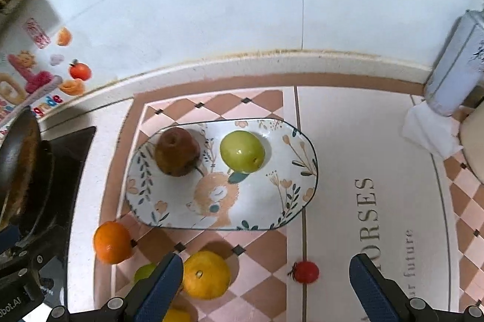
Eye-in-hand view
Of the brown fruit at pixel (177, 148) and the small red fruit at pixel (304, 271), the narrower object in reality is the small red fruit.
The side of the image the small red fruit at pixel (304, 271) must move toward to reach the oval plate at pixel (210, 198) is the left.
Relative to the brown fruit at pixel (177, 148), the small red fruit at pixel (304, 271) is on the right in the image.
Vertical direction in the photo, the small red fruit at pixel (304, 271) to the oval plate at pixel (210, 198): up.
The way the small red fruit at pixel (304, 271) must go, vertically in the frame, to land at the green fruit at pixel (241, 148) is up.
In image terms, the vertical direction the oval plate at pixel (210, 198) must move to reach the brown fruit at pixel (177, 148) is up.
